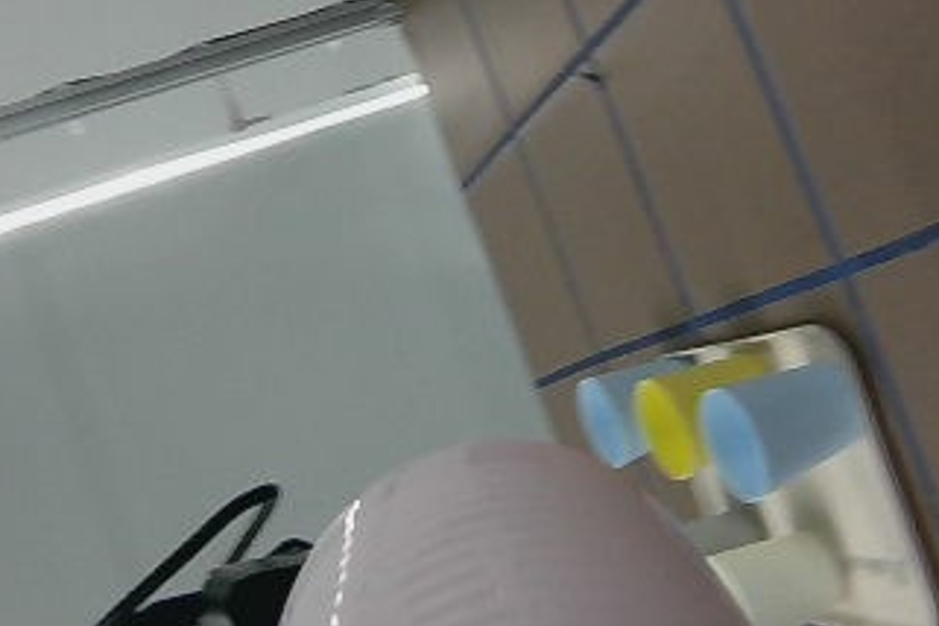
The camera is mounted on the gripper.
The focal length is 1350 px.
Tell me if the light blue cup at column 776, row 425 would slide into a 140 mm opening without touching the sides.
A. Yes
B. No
A. Yes
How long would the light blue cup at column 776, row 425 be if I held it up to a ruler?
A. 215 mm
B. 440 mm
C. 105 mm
C. 105 mm
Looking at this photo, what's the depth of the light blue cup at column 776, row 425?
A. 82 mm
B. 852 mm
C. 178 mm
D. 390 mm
B. 852 mm
